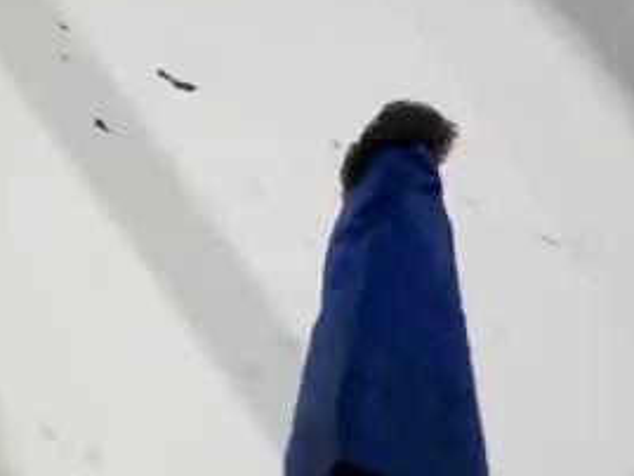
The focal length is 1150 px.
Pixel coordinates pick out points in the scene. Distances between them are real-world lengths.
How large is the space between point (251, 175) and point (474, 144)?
0.062m

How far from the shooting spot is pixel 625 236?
23.6 centimetres

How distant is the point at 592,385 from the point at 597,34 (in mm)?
87

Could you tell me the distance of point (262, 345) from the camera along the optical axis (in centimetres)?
31.2

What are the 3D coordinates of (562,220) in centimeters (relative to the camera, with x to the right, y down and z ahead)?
(5.1, -0.4, 24.1)

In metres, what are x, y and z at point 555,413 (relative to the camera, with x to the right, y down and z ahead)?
(0.056, 0.042, 0.273)

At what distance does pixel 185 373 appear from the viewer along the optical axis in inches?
13.18

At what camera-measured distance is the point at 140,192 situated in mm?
301

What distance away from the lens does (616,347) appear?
9.97 inches

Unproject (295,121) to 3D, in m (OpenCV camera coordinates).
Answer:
(-0.005, -0.027, 0.262)

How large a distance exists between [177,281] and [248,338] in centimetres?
2.5

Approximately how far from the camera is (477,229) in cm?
25.4

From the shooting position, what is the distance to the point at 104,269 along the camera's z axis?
1.068 ft

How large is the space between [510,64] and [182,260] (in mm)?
117

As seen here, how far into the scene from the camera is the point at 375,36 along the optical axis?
23.9 cm

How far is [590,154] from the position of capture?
22.9 cm
